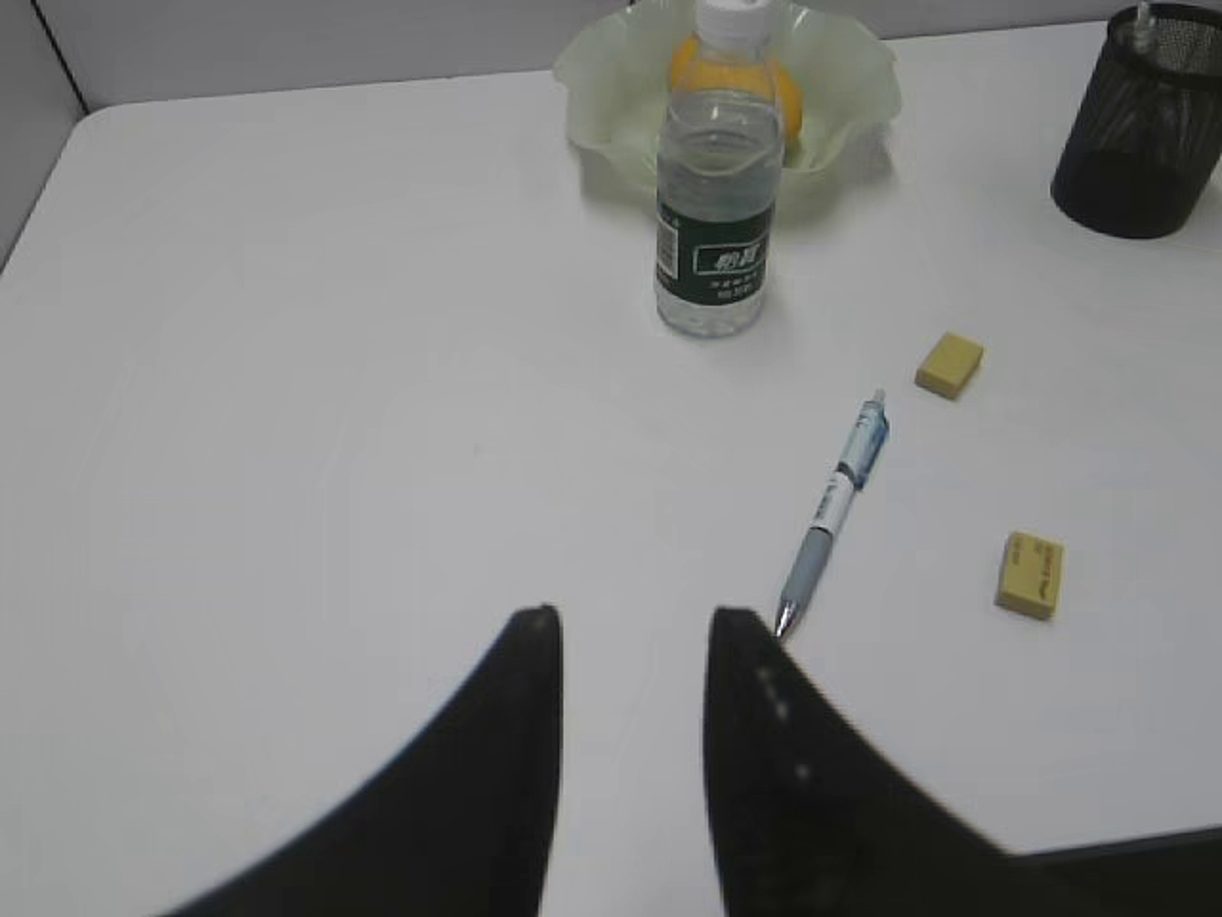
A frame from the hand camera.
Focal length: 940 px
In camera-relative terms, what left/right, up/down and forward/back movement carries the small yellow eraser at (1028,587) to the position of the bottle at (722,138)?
Left by 12.0 cm, up by 19.4 cm, forward by 3.6 cm
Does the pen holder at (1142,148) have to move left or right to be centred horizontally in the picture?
Left
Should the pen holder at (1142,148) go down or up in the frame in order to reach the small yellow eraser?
Down
